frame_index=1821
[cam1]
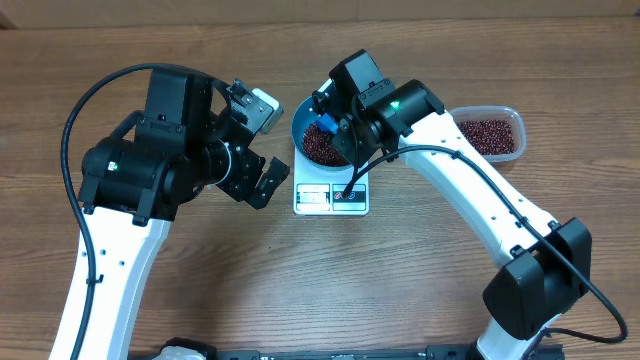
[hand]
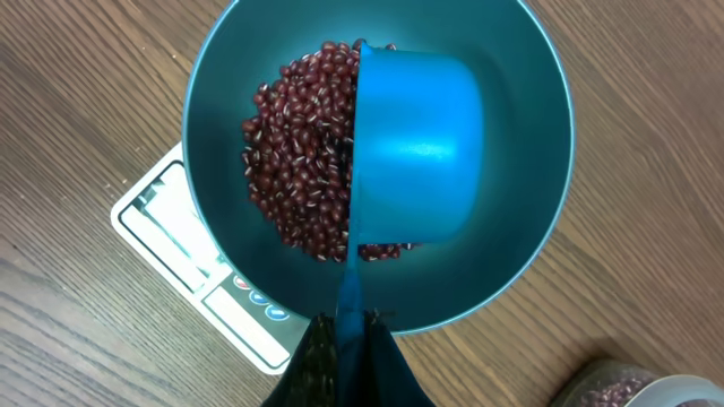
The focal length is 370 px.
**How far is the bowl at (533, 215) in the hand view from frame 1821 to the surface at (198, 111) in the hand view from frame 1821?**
It's about 15.7cm.

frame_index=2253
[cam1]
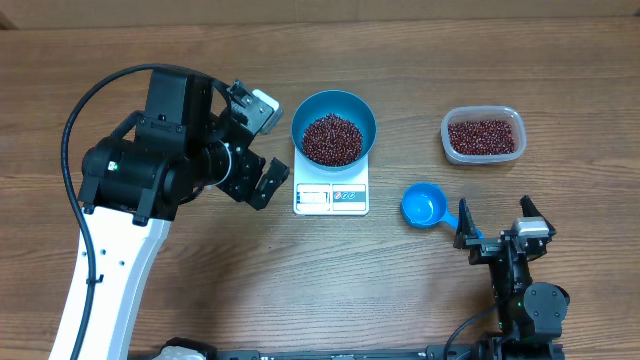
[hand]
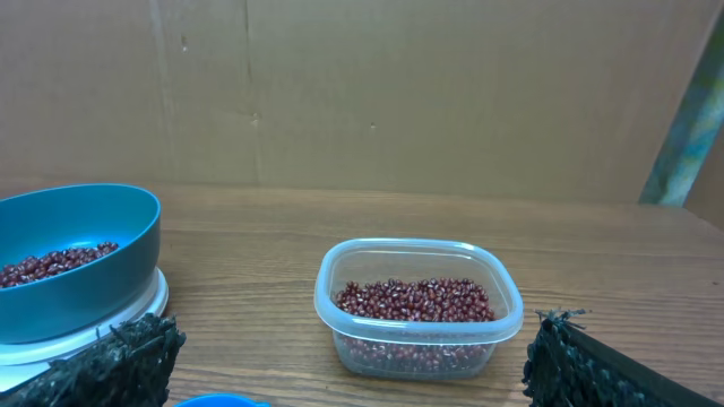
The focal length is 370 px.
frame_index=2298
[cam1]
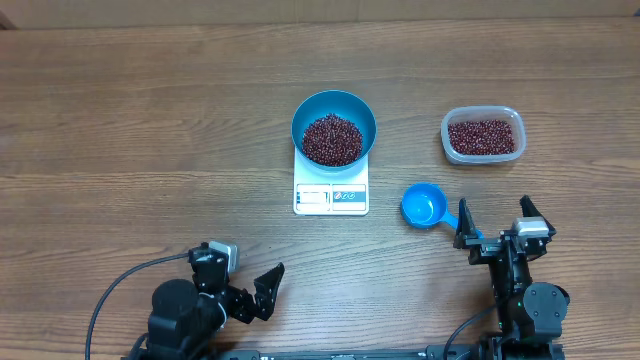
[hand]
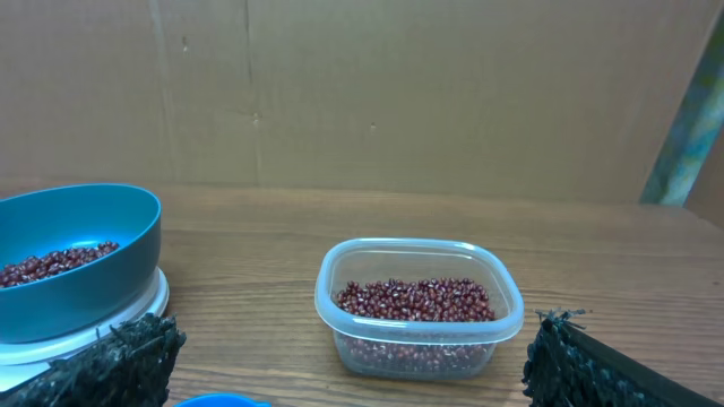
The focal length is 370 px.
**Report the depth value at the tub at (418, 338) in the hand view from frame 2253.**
Its depth is about 25.0cm.

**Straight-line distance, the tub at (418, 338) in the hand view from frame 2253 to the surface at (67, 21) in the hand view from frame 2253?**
66.3cm or so.

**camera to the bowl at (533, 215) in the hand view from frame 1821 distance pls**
Approximately 17.3cm.

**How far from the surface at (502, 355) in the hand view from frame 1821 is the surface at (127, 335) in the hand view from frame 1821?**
About 26.8cm, straight-line.

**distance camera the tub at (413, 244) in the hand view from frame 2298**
It's 34.8cm away.

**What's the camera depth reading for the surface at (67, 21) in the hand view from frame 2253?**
The camera is 54.0cm from the surface at (67, 21) in the hand view from frame 2253.

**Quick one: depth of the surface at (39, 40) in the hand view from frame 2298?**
I'd say 55.3cm.

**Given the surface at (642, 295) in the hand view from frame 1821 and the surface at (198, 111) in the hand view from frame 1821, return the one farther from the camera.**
That's the surface at (642, 295) in the hand view from frame 1821.

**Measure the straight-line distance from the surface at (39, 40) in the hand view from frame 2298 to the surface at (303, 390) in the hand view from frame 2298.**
approx 64.9cm

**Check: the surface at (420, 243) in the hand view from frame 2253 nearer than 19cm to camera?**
No.

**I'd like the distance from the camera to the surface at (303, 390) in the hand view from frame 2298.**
Close to 28.3cm.

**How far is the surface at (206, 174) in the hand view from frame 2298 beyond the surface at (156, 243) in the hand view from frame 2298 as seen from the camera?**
Looks like 32.0cm.

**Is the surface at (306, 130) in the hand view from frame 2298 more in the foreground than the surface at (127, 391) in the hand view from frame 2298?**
No.

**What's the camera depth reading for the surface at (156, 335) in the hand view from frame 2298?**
8.5cm or so.

